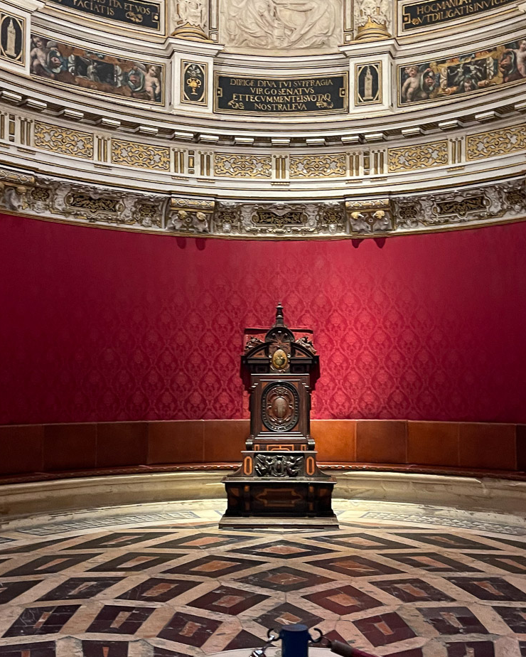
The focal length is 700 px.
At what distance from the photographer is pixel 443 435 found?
9.29m

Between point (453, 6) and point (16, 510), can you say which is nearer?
point (16, 510)

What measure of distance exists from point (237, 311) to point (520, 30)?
5345mm

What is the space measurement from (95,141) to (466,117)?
4.96 metres

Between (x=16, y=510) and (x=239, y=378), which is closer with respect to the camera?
(x=16, y=510)

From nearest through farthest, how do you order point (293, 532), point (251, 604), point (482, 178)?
point (251, 604) → point (293, 532) → point (482, 178)

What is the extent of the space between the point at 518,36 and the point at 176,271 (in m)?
5.57

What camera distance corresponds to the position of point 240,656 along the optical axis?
4100 millimetres

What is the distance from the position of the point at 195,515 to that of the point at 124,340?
252 cm

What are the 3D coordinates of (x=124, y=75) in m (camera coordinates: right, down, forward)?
(-1.95, -3.58, 9.95)

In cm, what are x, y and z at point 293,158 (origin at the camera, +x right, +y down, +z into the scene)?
(46, -250, 1028)

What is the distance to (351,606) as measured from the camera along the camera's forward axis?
497 cm

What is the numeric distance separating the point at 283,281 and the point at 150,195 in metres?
2.23

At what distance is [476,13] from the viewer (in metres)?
9.63

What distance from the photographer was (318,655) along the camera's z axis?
165 inches

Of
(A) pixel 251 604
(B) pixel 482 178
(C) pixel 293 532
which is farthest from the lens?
(B) pixel 482 178

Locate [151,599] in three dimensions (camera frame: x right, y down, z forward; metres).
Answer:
(-0.82, 2.01, 5.21)

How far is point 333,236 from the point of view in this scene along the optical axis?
10.2 metres

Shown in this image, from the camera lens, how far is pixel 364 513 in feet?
28.7

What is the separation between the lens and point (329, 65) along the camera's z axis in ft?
34.3

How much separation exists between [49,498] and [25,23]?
19.5 feet

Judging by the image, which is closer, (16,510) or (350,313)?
(16,510)

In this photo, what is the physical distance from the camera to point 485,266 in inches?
360
